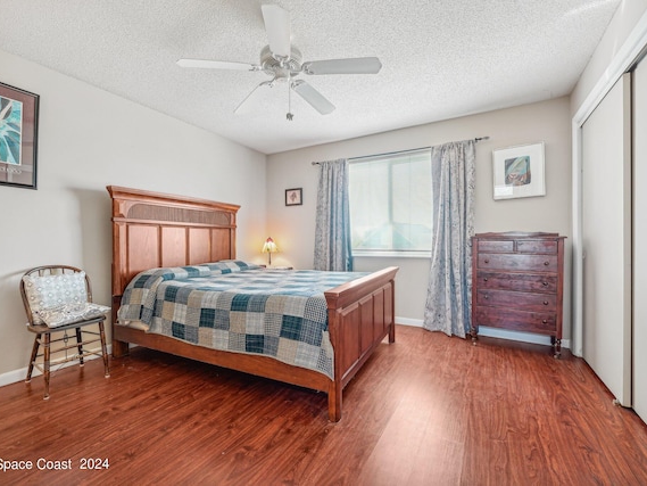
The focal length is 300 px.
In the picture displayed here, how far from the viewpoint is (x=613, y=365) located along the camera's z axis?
7.20ft

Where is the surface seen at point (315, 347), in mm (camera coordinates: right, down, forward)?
(-55, 660, 1913)

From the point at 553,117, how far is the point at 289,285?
3275 mm

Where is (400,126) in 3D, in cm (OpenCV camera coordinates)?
(100, -152, 403)

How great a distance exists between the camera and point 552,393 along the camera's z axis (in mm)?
2241

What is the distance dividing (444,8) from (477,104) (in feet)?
5.46

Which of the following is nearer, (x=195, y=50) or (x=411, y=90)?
(x=195, y=50)

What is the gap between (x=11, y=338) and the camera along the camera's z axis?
92.1 inches

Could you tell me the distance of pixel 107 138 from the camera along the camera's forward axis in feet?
9.79

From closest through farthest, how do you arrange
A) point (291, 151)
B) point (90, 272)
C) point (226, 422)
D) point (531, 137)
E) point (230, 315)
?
1. point (226, 422)
2. point (230, 315)
3. point (90, 272)
4. point (531, 137)
5. point (291, 151)

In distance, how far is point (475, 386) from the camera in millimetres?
2342

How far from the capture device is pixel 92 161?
286cm

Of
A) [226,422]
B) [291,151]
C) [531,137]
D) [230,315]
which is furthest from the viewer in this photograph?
[291,151]

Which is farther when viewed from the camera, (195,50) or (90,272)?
(90,272)

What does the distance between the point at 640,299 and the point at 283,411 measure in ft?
7.59

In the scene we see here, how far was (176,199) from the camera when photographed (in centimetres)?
338

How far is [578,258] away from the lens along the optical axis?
299 cm

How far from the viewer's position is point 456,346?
325 centimetres

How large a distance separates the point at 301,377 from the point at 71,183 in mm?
2707

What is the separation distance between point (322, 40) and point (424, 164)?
2235 millimetres

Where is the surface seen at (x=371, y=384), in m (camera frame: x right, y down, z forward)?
(0.36, 1.09, 2.37)

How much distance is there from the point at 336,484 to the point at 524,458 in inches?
38.3

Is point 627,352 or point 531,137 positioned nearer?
point 627,352
